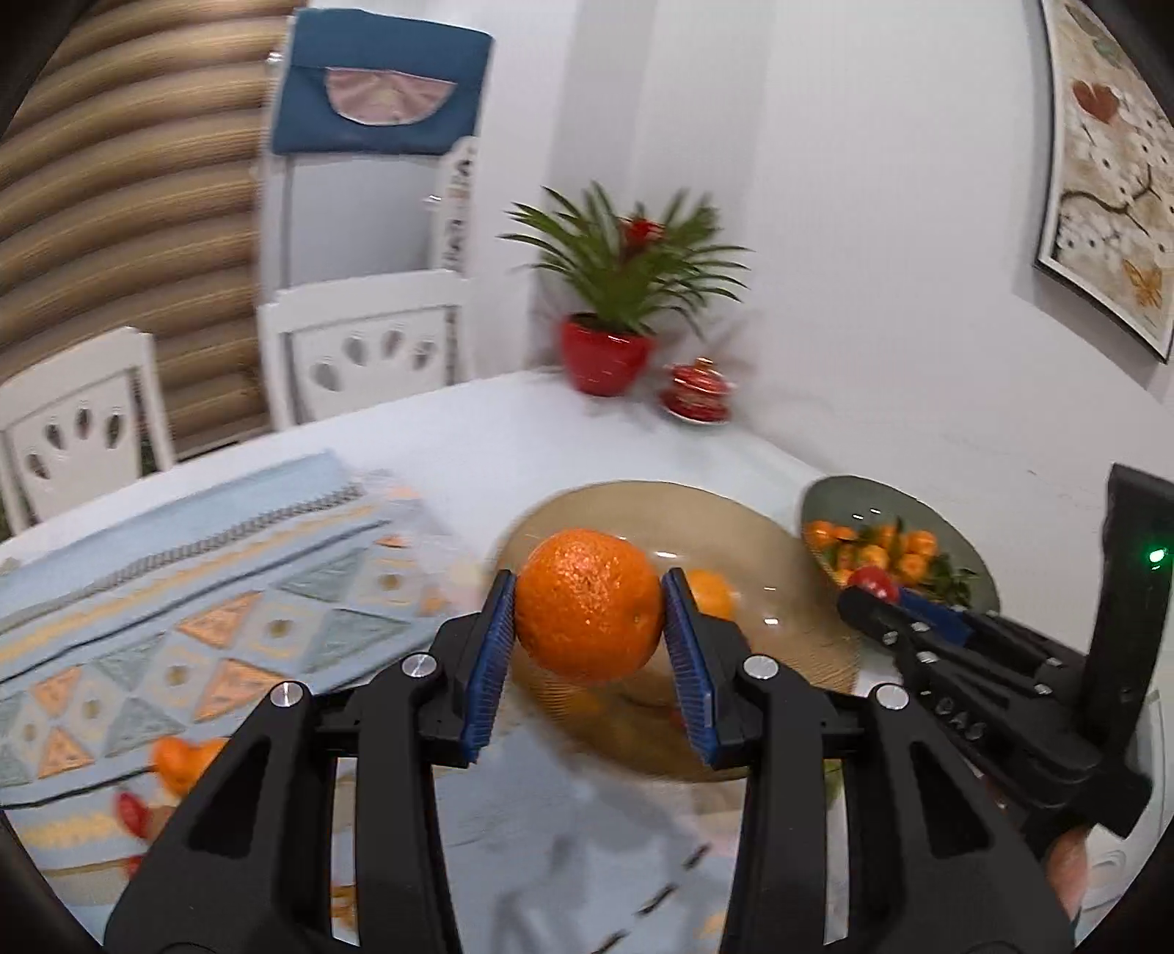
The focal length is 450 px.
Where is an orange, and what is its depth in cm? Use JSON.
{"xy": [588, 591], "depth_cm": 9.8}
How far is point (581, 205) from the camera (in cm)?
67.6
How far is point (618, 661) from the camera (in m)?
0.099
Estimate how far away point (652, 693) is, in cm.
27.3
